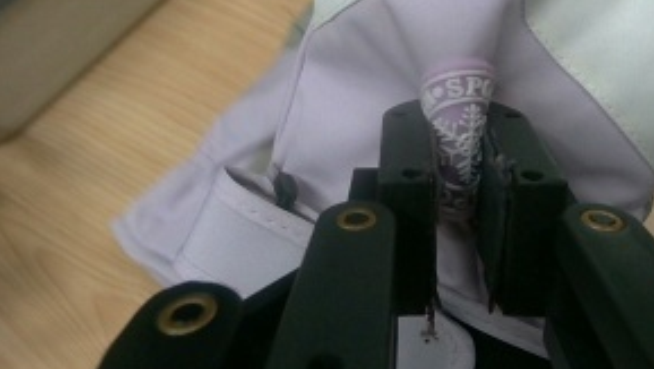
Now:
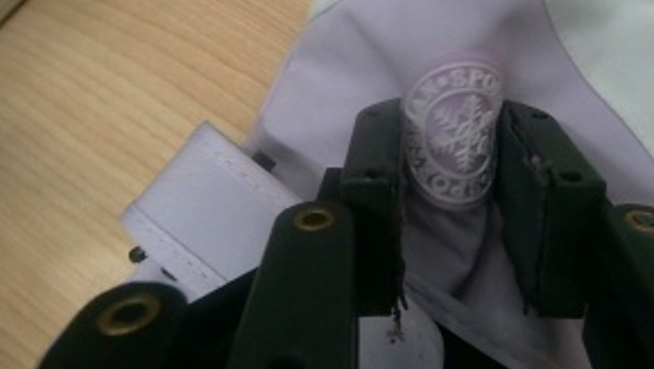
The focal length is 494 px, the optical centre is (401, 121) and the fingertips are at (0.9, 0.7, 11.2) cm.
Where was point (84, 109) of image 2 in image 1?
[112, 130]
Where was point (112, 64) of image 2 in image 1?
[128, 106]
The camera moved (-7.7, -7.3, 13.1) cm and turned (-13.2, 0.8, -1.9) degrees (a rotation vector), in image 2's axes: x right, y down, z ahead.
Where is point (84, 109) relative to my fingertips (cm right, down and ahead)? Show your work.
Same point in image 1: (112, 130)
Lens distortion: small
Without the rotation = (112, 130) rotated by (13.2, -0.8, 1.9) degrees = (97, 4)
Parallax in y = 4 − 109 = -105 px
Pixels from centre = 4 − 121 = -117 px
Depth = (focal length × move down − pixels from centre × move ahead) ÷ parallax = (494 × (-7.3) − (-117) × 13.1) ÷ (-105) = (-3606.2 − (-1532.7)) ÷ (-105) = -2073.5 ÷ (-105) = 19.7 cm
Right of the camera = (x − centre x) × depth ÷ focal length = (84 − 401) × 19.7 ÷ 494 = -12.6 cm
Down from the camera = (y − centre y) × depth ÷ focal length = (109 − 121) × 19.7 ÷ 494 = -0.5 cm
From the fingertips = (right, down, depth) − fingertips = (-12.6, -0.5, 19.7) − (0.9, 0.7, 11.2) = (-13.5, -1.2, 8.5) cm
Would the fingertips close on that exact spot? no
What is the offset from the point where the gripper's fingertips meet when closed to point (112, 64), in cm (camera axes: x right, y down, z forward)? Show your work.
Same point in image 1: (128, 106)
Lens distortion: small
Without the rotation = (128, 106) rotated by (13.2, -0.8, 1.9) degrees = (111, -21)
Parallax in y = -21 − 64 = -85 px
Pixels from centre = -21 − 121 = -142 px
Depth = (focal length × move down − pixels from centre × move ahead) ÷ parallax = (494 × (-7.3) − (-142) × 13.1) ÷ (-85) = (-3606.2 − (-1860.2)) ÷ (-85) = -1746 ÷ (-85) = 20.5 cm
Right of the camera = (x − centre x) × depth ÷ focal length = (112 − 401) × 20.5 ÷ 494 = -12.0 cm
Down from the camera = (y − centre y) × depth ÷ focal length = (64 − 121) × 20.5 ÷ 494 = -2.4 cm
From the fingertips = (right, down, depth) − fingertips = (-12.0, -2.4, 20.5) − (0.9, 0.7, 11.2) = (-12.9, -3.1, 9.3) cm
Would the fingertips close on that exact spot? no
